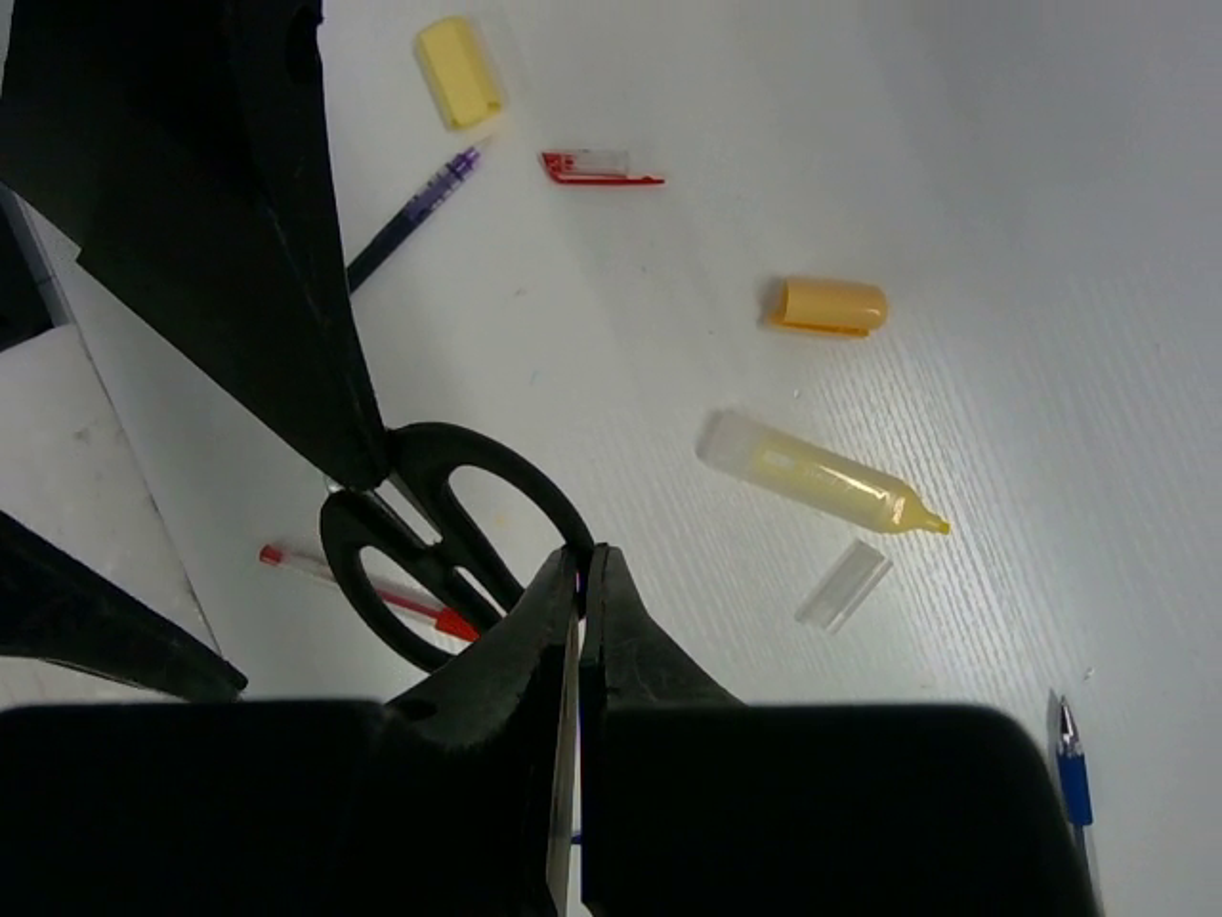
Query: distance from camera to the blue pen seen at (x=461, y=167)?
a) 59.8 centimeters
b) 31.1 centimeters
c) 16.1 centimeters
Result: b
Query: How much does the orange cap measure along its longest side?
a) 1.2 centimeters
b) 4.2 centimeters
c) 2.2 centimeters
Result: b
Query: Width of the orange cap please. Answer in centimetres.
Result: 2.1 centimeters
Query: What distance is the orange cap from the camera at?
a) 29.2 centimeters
b) 43.4 centimeters
c) 19.6 centimeters
Result: a
